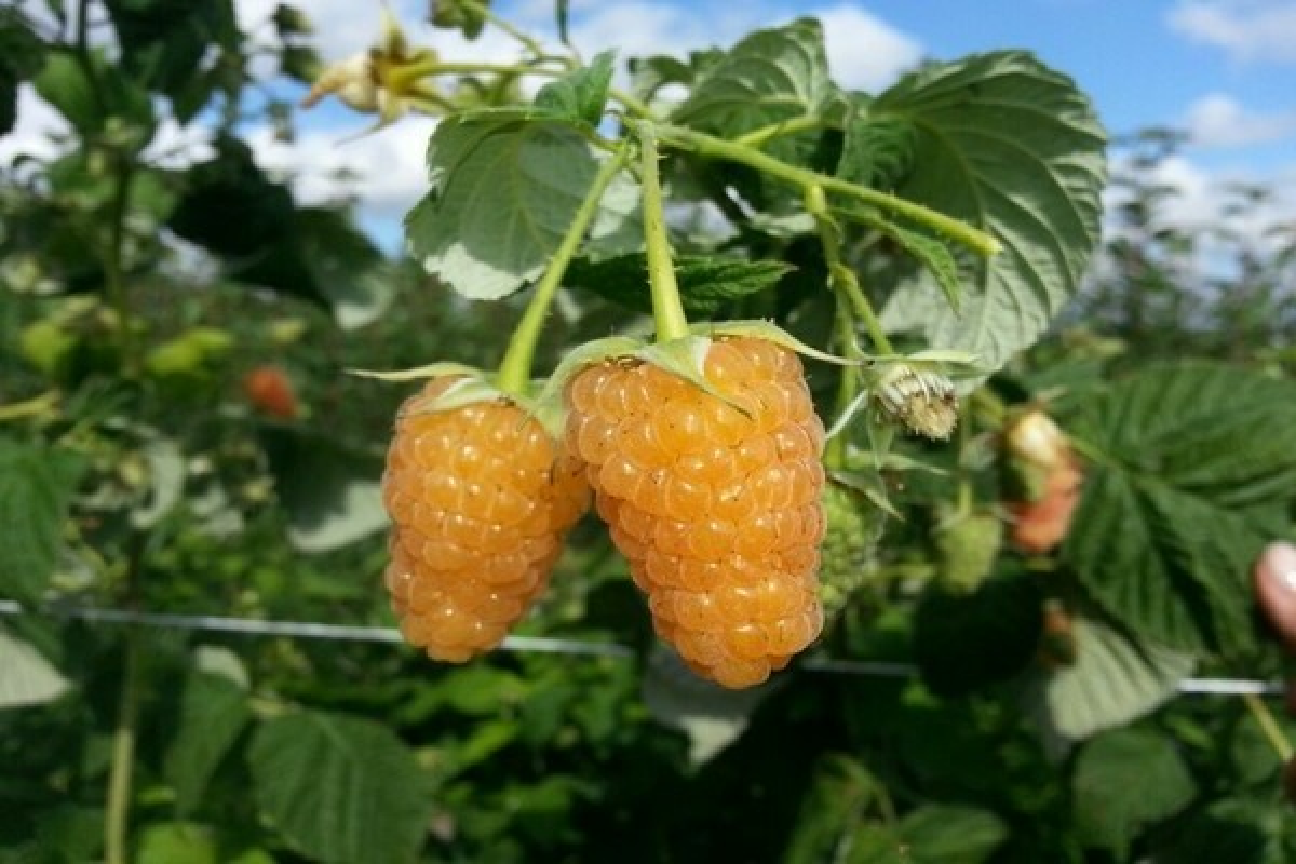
From where the picture was taken, the large green leaf at pixel (1003, 191) is about 0.245 meters away.
Of the two, the green stem at pixel (826, 184) and the ripe raspberry fruit at pixel (713, 497), the farther is the green stem.
The distance separating the ripe raspberry fruit at pixel (713, 497) and the large green leaf at pixel (1003, 191) is roughly 0.074 meters.
Point (716, 435) has a depth from the camera of 0.186 meters.
Measured from the camera, point (949, 78) is 0.239 meters away.
From the look of it, point (1169, 623) is 0.299 meters from the camera.
